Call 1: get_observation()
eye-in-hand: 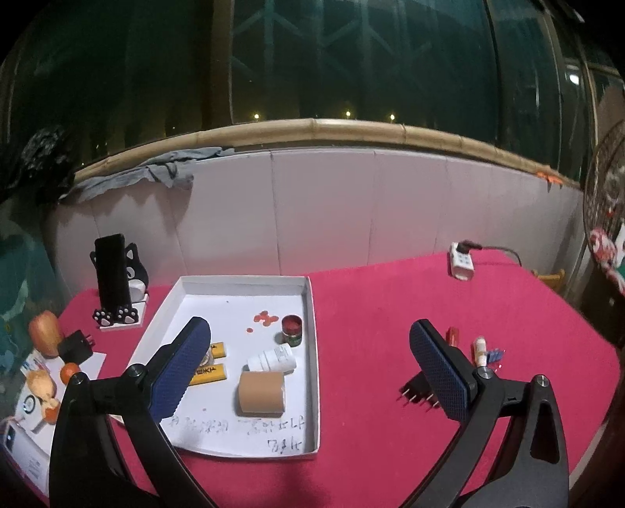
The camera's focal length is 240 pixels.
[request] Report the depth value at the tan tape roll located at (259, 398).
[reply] 0.217 m.
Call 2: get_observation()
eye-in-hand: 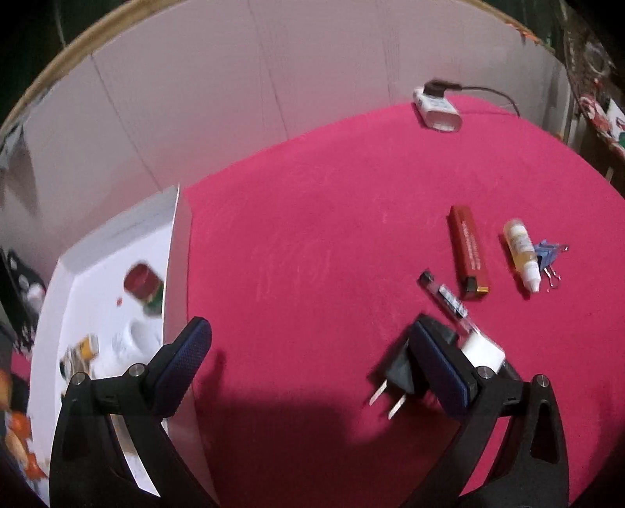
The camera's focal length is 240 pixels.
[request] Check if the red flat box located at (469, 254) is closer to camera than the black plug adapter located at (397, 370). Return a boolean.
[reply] False
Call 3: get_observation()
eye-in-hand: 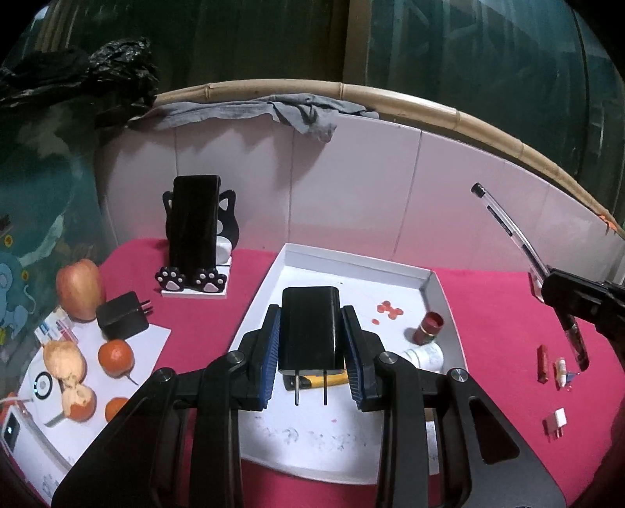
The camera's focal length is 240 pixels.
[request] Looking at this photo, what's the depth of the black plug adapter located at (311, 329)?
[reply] 0.105 m.
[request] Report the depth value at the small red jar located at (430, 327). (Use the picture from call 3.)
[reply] 0.260 m.
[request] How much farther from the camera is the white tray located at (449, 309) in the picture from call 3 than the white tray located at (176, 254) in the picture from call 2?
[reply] 0.108 m.
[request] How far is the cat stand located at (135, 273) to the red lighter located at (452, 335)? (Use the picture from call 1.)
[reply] 0.576 m.
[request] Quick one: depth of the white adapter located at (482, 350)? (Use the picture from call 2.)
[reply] 0.089 m.
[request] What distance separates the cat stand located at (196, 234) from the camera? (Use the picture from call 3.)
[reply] 0.308 m.
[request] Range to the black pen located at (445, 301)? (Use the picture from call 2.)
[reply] 0.128 m.
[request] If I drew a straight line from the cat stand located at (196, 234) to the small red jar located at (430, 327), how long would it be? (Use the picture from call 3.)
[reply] 0.332 m.
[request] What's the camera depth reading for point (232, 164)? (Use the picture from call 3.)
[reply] 0.340 m.
